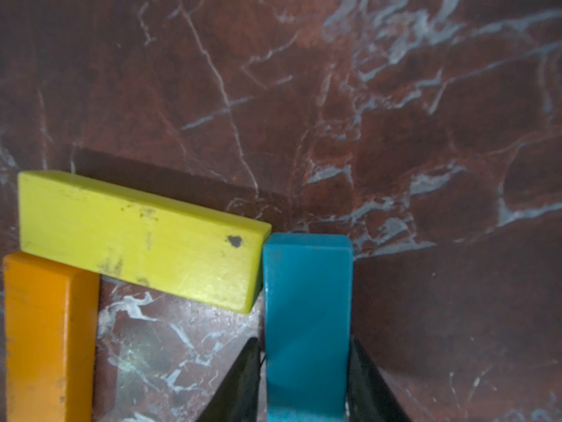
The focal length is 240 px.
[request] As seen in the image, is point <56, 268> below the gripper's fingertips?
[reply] no
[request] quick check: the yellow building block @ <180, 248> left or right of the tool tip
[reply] left
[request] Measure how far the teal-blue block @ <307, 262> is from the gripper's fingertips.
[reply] about 41 mm
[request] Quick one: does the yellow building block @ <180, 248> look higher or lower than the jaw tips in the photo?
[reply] higher
